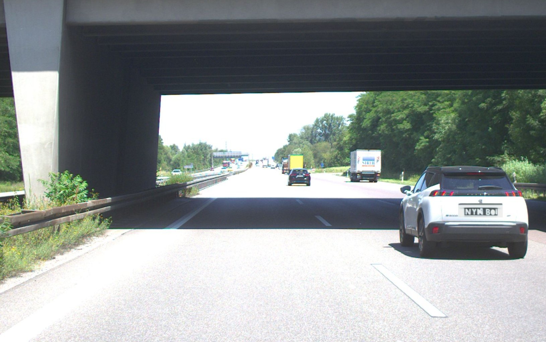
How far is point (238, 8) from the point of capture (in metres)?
26.8

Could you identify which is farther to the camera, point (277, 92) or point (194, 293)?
point (277, 92)

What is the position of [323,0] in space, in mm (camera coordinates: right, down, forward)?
(1185, -3961, 26906)

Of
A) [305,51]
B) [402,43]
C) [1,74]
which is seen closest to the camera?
[402,43]

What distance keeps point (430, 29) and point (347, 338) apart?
20.5 meters

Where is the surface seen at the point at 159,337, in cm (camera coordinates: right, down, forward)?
(-102, 148, 1029)

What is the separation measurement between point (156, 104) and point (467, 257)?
27680mm

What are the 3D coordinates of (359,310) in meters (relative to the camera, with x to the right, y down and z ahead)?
(0.91, 1.47, 12.19)

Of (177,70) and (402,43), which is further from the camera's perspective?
(177,70)

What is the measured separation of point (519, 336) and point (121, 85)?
25.9 meters

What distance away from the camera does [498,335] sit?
34.5 ft

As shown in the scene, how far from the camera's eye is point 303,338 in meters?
10.3

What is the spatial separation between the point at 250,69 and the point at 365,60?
4846 millimetres

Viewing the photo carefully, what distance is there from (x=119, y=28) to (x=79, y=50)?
2.30 m

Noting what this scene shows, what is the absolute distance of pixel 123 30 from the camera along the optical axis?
29.2 m

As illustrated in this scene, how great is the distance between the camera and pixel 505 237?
56.2 ft

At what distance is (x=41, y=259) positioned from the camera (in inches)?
679

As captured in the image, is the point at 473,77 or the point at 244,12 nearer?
the point at 244,12

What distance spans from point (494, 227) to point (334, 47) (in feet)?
60.4

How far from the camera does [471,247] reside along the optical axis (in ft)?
56.9

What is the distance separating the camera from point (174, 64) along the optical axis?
134 feet

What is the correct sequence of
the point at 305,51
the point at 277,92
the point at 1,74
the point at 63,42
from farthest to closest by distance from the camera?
the point at 277,92, the point at 1,74, the point at 305,51, the point at 63,42

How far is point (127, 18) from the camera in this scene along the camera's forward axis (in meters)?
26.6
